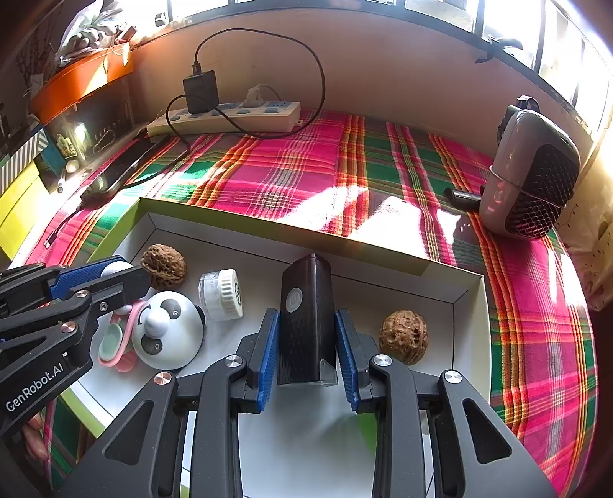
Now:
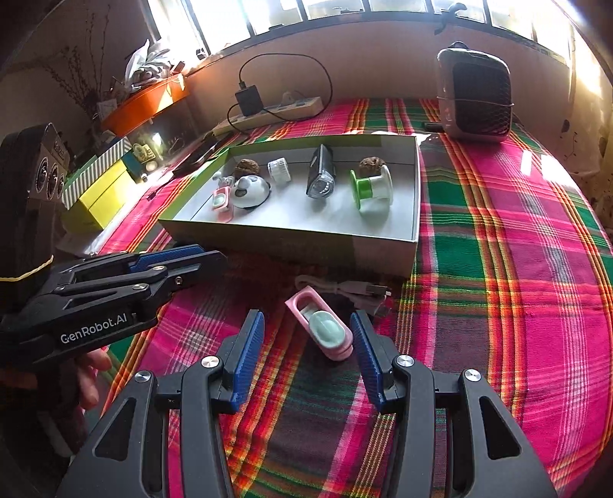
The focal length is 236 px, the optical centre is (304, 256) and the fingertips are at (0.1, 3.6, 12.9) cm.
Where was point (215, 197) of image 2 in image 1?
[107, 332]
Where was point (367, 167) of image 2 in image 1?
[402, 351]
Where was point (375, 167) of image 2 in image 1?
[417, 352]
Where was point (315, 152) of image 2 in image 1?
[297, 266]
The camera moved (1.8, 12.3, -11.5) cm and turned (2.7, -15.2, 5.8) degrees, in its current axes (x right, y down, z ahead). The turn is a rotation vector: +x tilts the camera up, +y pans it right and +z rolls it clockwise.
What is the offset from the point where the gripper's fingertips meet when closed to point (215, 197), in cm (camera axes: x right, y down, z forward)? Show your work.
Match in image 1: (107, 332)
Lens distortion: too large to triangulate
Depth by eye ≈ 22.7 cm
Right of the camera ≈ -9.3 cm
Down from the camera ≈ -6.2 cm
Offset = (right, down, depth) - fingertips = (-9.3, -6.2, 22.7) - (0.1, 3.6, 12.9) = (-9.4, -9.8, 9.8) cm
Between the fingers? no
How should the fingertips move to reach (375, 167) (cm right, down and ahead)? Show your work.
Match in image 1: (417, 352)
Lens distortion: too large to triangulate
Depth by eye ≈ 19.4 cm
Right of the camera ≈ 6.3 cm
Down from the camera ≈ -8.0 cm
Offset = (right, down, depth) - fingertips = (6.3, -8.0, 19.4) - (0.1, 3.6, 12.9) = (6.2, -11.6, 6.5) cm
Between the fingers? no
